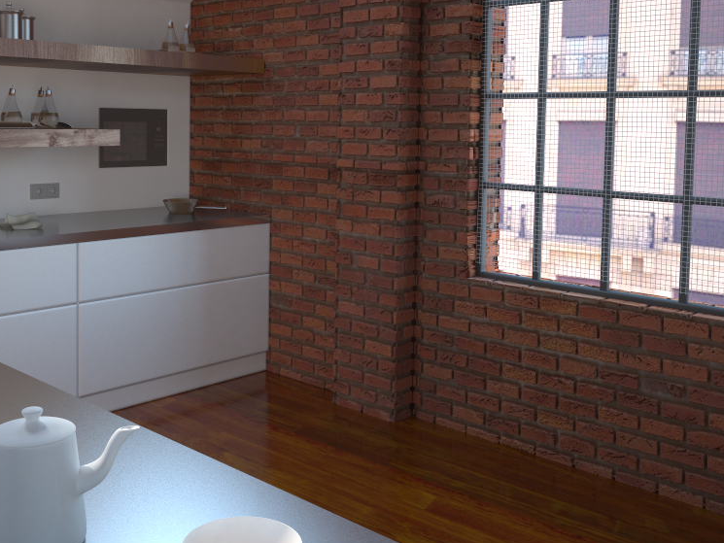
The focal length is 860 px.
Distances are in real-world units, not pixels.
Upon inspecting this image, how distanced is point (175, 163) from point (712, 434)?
125 inches

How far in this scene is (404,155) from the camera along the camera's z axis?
3860 mm

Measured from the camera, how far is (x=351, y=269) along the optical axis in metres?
4.12

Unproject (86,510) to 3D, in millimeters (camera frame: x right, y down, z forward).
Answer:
(-338, 290, 1068)

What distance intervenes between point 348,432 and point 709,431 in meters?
1.48

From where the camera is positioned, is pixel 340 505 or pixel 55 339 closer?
pixel 340 505

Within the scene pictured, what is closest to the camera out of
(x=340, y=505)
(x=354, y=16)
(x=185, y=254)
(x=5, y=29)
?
(x=340, y=505)

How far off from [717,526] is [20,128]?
3153mm

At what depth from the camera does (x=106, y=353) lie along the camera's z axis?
3974 mm

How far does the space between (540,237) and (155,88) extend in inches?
94.9

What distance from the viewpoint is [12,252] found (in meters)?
3.54

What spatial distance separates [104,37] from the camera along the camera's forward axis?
449 cm

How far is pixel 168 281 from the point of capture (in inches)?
165

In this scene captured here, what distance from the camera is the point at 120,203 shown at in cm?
473

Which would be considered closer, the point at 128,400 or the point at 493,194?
the point at 493,194

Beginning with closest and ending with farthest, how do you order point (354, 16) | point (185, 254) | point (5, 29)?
1. point (5, 29)
2. point (354, 16)
3. point (185, 254)

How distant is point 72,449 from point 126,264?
10.3 feet

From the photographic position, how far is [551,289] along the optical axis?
3633 mm

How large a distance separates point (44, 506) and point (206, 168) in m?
4.16

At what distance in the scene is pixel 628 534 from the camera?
3.07 metres

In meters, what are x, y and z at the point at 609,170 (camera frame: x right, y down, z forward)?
(0.97, -0.40, 3.41)

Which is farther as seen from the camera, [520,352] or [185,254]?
[185,254]

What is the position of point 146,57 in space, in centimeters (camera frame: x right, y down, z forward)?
(-103, -102, 396)
